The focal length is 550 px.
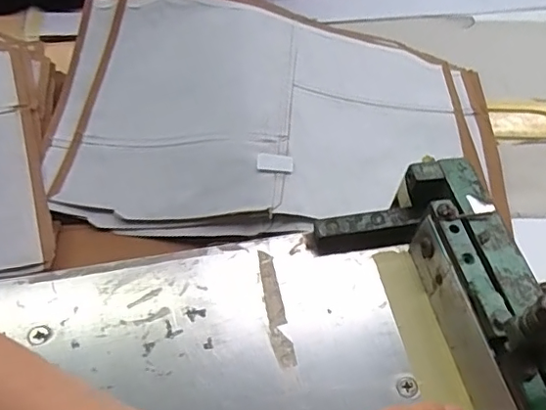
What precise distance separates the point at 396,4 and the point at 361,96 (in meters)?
0.281

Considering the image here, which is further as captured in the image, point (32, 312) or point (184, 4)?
point (184, 4)

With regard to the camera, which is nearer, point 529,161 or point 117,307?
point 117,307

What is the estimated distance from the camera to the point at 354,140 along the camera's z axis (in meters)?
0.551

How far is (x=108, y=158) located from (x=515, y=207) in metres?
0.402

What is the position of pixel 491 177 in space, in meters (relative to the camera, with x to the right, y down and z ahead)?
(0.225, -0.028, 0.549)

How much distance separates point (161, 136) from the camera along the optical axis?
540 mm

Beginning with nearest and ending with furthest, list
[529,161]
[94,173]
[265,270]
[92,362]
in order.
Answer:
[92,362], [265,270], [94,173], [529,161]

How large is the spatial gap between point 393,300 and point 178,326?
13.3 centimetres

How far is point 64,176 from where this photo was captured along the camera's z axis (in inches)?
20.83

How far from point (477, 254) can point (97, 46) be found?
1.622 ft

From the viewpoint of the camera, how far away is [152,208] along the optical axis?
19.63 inches

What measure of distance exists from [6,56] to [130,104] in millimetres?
162

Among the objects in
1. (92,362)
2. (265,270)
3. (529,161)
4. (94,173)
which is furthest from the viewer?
(529,161)

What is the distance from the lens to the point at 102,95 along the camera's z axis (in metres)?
0.585

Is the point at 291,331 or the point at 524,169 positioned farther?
the point at 524,169

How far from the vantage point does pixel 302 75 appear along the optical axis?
0.598m

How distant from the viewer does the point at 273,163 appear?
1.618 ft

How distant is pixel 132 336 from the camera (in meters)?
0.323

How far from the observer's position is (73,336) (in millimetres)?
323

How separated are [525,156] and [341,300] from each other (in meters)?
0.362

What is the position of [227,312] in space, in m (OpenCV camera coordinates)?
(-0.027, 0.065, 0.330)

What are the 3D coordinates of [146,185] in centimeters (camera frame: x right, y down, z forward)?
(-11.4, -1.7, 50.9)
